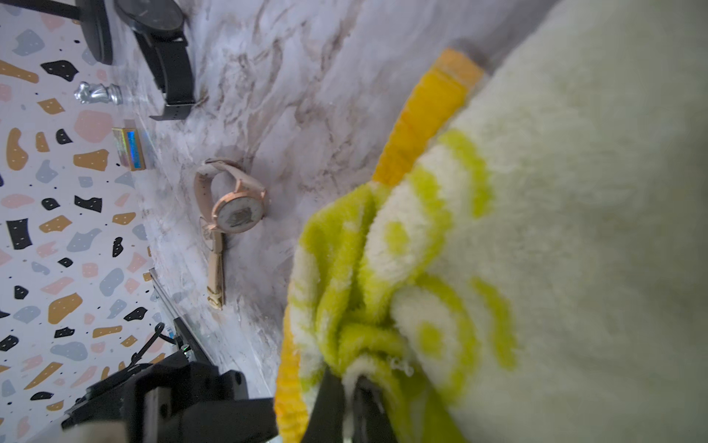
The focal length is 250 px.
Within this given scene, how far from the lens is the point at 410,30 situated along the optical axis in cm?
8.2

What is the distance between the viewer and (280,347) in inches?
8.06

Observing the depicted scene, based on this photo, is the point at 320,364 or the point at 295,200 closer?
the point at 320,364

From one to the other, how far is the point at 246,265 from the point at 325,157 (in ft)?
0.450

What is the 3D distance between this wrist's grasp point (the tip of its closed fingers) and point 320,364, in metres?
0.020

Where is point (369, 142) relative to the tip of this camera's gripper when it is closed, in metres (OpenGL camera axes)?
(0.008, 0.080, -0.007)

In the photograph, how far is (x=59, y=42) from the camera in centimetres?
44.6

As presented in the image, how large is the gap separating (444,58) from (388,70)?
0.022 metres

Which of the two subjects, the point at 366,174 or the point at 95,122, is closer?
the point at 366,174

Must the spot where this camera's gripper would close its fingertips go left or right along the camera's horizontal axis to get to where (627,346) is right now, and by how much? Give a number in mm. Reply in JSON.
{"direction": "right", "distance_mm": 55}

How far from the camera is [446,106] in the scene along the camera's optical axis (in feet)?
0.231

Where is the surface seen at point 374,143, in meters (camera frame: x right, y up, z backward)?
(0.010, 0.029, -0.101)

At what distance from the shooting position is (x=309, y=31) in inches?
4.37

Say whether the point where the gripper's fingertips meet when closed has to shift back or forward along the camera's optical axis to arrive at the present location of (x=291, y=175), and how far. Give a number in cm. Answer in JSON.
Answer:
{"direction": "forward", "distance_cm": 4.7}

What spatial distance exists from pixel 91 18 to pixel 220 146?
37.3cm

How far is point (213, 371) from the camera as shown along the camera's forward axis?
152 mm

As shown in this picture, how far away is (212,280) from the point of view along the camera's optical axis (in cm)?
25.3

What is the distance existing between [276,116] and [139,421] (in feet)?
0.499

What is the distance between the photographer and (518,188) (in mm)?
52

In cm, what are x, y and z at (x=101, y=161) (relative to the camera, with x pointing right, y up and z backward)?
(-51.4, 11.2, -51.5)

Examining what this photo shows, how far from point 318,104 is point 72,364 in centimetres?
81.5

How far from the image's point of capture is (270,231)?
0.172 meters

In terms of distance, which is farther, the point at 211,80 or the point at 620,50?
the point at 211,80

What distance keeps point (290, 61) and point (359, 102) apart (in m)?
0.049

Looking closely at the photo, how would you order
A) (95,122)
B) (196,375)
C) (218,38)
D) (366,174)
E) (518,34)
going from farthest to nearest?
1. (95,122)
2. (218,38)
3. (196,375)
4. (366,174)
5. (518,34)

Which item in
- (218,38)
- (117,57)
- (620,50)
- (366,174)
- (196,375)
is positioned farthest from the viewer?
(117,57)

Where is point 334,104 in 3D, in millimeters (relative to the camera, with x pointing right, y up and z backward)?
(-6, 48, -110)
